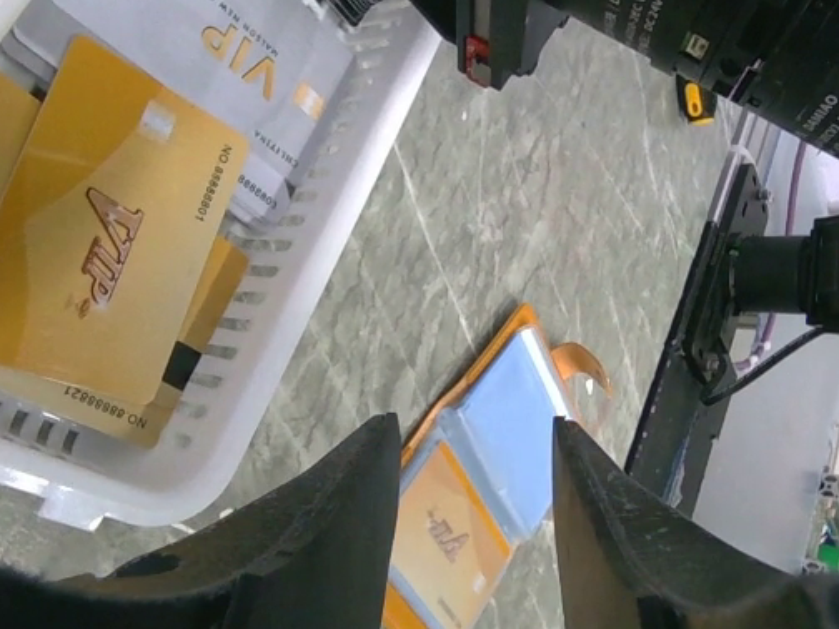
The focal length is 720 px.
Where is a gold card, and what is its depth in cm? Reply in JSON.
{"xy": [82, 280], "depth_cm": 18.8}
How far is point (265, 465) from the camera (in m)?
0.259
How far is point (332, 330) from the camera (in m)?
0.279
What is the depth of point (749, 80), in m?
0.169
